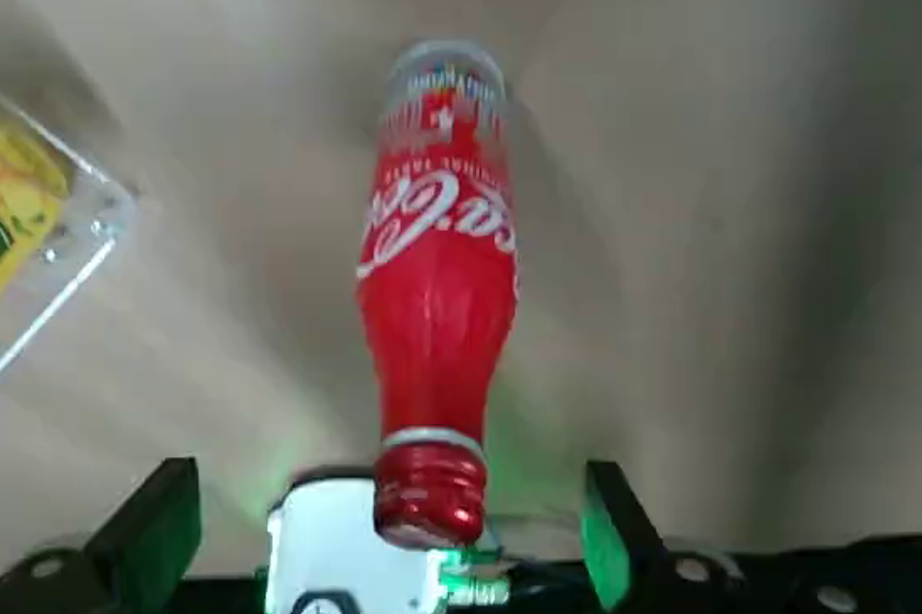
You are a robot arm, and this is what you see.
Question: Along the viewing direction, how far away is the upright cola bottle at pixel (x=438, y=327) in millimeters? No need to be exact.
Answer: 181 millimetres

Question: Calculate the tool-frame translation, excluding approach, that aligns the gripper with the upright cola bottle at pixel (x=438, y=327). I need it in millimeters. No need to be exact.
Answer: Right 10 millimetres and up 28 millimetres

